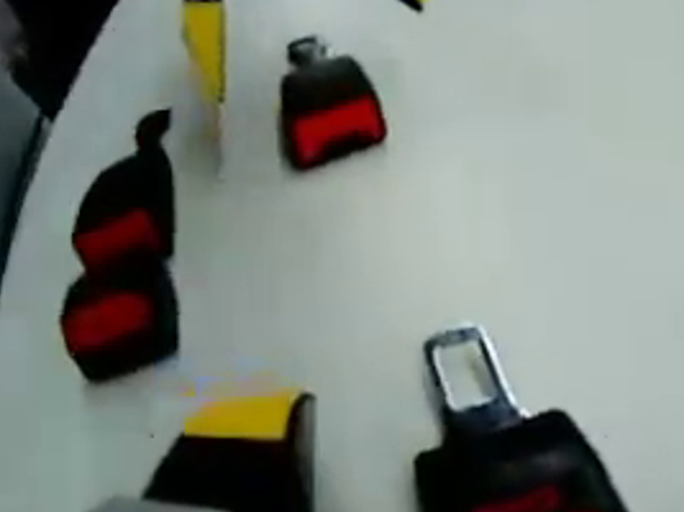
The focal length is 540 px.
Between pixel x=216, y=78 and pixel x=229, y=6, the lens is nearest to pixel x=216, y=78.
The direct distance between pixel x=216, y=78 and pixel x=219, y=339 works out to 14 centimetres.
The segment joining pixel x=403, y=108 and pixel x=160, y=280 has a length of 16 centimetres.
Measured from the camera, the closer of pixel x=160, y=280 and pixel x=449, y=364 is pixel x=449, y=364.
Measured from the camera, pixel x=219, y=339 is 22 centimetres away.
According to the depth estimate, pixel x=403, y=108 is 30 centimetres from the camera.
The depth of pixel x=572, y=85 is 27 centimetres.
